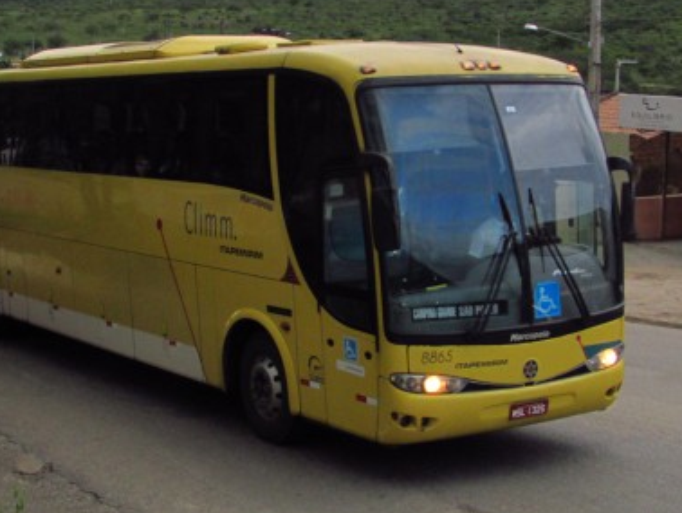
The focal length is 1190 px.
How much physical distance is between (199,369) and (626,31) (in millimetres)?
52505

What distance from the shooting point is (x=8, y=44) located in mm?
49556

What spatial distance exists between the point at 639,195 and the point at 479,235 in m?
27.9

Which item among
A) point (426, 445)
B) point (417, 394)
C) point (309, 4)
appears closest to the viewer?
point (417, 394)

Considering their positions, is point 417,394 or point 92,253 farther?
point 92,253

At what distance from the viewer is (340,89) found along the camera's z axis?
28.5 feet

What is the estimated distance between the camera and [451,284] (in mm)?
8400

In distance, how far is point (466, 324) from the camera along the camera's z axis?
8.42 m

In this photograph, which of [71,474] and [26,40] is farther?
[26,40]

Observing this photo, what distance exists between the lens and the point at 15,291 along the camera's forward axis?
14.0 m

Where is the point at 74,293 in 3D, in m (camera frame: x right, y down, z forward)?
(-2.84, 0.40, 12.58)

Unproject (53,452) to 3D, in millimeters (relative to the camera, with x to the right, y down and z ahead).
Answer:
(-2393, 1627, 9868)

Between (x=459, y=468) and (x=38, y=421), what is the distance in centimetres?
406

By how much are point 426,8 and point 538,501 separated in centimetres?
5859

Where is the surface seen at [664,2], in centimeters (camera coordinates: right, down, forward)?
(1716, -1345, 6325)

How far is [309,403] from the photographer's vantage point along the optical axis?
914cm

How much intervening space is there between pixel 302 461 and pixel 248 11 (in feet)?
186

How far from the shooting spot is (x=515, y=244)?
8.57 meters

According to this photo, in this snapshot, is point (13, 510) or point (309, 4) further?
point (309, 4)

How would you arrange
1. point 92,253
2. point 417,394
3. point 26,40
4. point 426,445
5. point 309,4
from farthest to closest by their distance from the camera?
point 309,4, point 26,40, point 92,253, point 426,445, point 417,394

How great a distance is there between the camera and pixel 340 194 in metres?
8.66

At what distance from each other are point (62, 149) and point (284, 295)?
4412 millimetres

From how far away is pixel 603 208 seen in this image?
9.20 meters
